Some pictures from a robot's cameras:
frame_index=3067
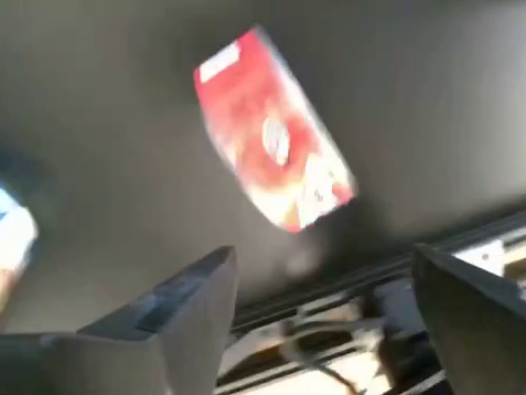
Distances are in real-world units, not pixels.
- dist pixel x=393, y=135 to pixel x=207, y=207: 126 mm
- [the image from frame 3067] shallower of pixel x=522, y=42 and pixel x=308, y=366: Pixel x=522, y=42
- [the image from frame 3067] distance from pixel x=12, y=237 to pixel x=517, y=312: 218 mm
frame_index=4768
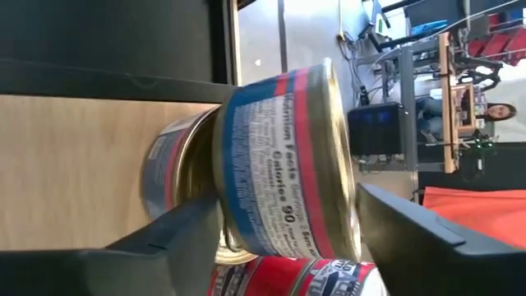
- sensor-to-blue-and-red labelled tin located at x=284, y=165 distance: 94 mm
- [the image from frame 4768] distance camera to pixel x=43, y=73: 105 mm
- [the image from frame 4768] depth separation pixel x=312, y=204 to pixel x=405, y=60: 2390 mm
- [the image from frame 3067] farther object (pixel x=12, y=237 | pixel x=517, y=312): Pixel x=12, y=237
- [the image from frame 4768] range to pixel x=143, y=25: 311 mm
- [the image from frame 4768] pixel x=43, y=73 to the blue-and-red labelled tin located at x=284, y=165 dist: 103 mm
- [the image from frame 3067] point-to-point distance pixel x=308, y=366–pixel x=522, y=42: 266 mm
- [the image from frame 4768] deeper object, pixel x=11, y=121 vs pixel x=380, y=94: Pixel x=380, y=94
